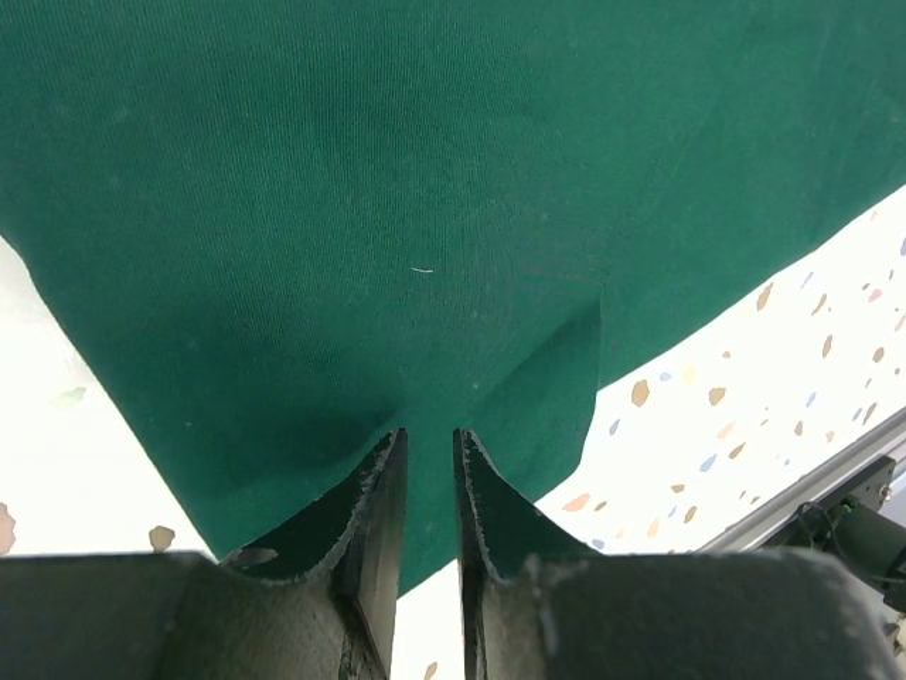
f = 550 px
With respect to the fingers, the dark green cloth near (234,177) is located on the left.
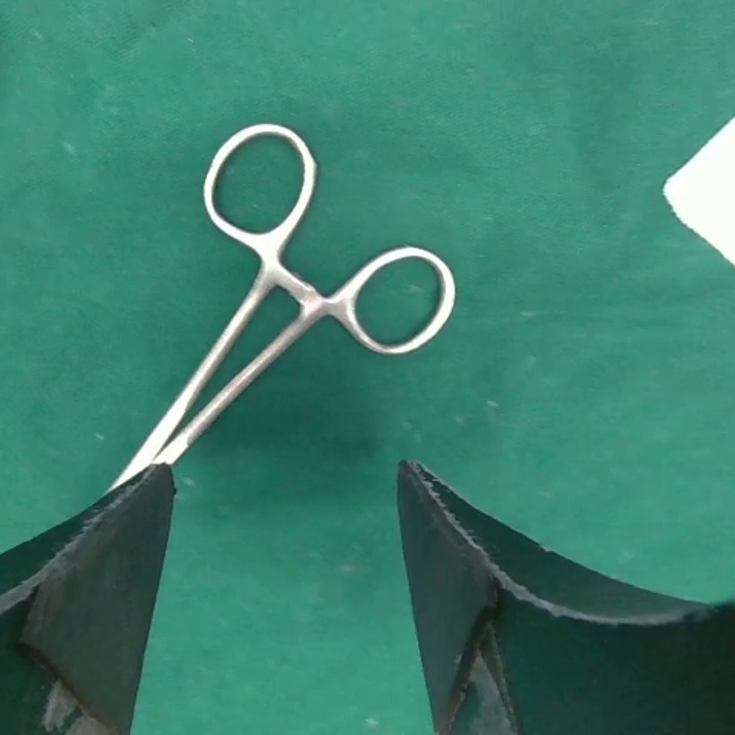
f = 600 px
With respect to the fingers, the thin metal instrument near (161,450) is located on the left.
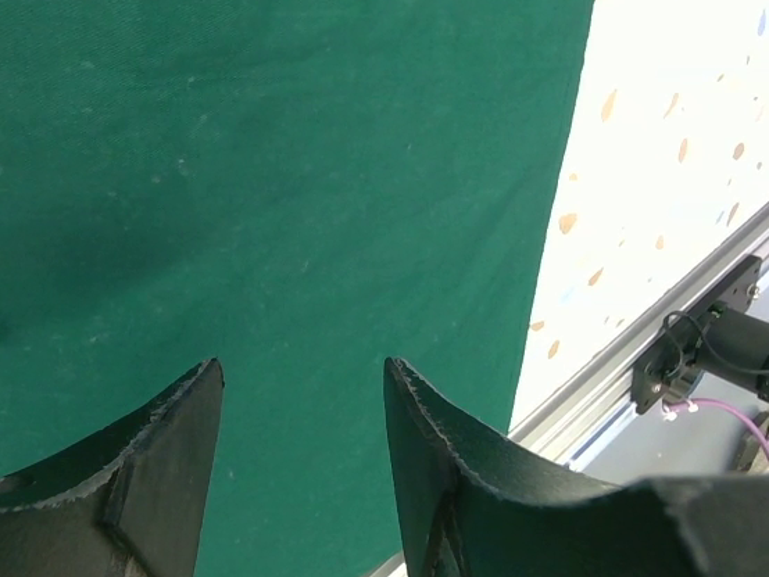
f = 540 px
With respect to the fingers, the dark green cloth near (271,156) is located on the left.
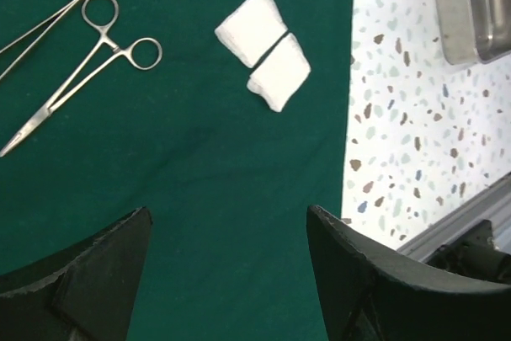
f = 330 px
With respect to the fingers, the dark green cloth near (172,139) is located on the left.
